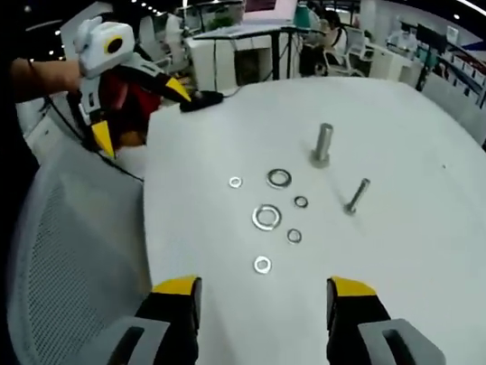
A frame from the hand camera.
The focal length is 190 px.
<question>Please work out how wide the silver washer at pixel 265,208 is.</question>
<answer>about 3.4 centimetres</answer>
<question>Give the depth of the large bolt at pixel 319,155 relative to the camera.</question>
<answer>about 26.1 centimetres</answer>
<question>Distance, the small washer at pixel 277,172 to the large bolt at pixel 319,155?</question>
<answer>about 6.5 centimetres</answer>
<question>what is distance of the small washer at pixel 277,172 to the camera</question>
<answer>about 26.8 centimetres</answer>
